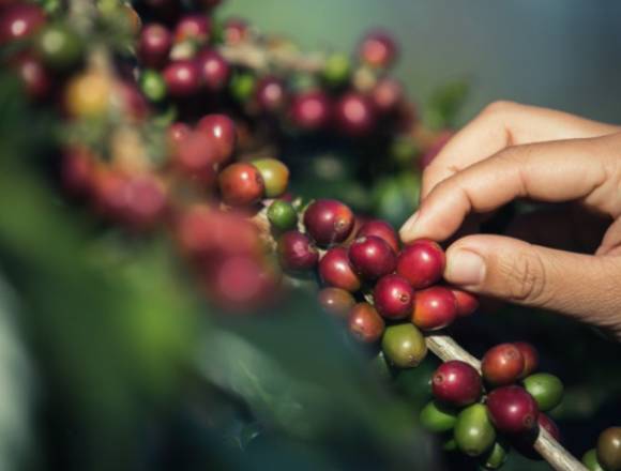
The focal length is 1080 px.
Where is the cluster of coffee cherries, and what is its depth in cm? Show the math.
Location: (375, 278)
Endpoints: (298, 225), (443, 328)
Span in pixels = √((443 − 298)² + (328 − 225)²) = 178 px
Real span ≈ 5.3 cm
Depth = focal length × real span / span in pixels = 1080 × 5.3 / 178 = 32.2 cm
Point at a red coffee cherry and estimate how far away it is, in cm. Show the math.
Location: (456, 383)
Endpoints: (432, 377), (482, 390)
Span in pixels = √((482 − 432)² + (390 − 377)²) = 52 px
Real span ≈ 1.5 cm
Depth = focal length × real span / span in pixels = 1080 × 1.5 / 52 = 31.2 cm
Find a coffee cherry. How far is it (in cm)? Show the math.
Location: (474, 430)
Endpoints: (473, 404), (474, 455)
Span in pixels = √((474 − 473)² + (455 − 404)²) = 51 px
Real span ≈ 1.5 cm
Depth = focal length × real span / span in pixels = 1080 × 1.5 / 51 = 31.8 cm
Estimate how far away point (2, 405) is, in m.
0.171
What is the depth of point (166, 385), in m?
0.173
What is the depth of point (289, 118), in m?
0.363
